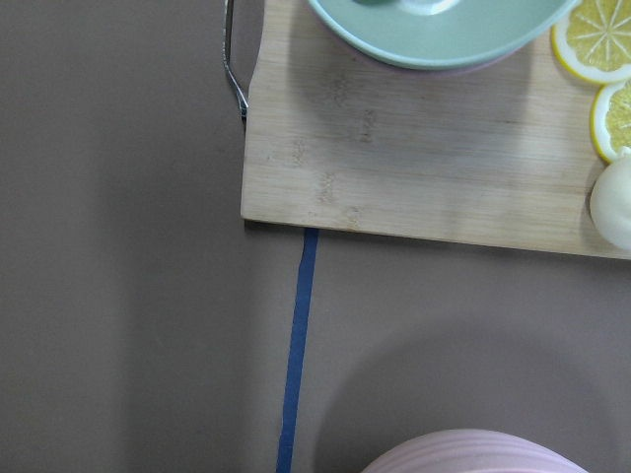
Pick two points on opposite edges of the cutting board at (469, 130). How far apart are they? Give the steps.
True size ≈ 20.0 cm
Opposite edges: (250, 108), (589, 143)
Size in pixels = √((589 − 250)² + (143 − 108)²) = 341 px
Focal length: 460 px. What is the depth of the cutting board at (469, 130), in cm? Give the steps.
Depth = focal length × true size / size in pixels = 460 × 20.0 / 341 = 27.0 cm
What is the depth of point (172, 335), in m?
0.305
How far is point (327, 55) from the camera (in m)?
0.264
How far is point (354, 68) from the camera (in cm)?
26.5
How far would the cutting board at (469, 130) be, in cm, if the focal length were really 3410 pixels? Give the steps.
Depth = focal length × true size / size in pixels = 3410 × 20.0 / 341 = 200.0 cm
